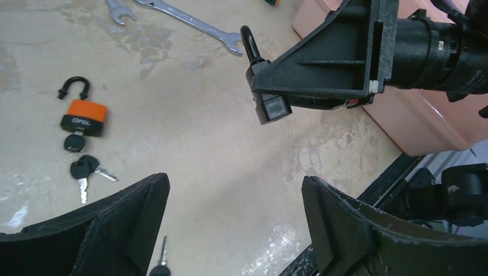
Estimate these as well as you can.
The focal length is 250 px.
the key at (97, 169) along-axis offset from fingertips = 10.5 centimetres
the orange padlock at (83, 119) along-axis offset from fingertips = 15.0 centimetres
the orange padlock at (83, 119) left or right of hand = left
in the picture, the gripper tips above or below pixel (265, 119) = below
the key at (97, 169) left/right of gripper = left
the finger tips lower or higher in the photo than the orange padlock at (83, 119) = lower
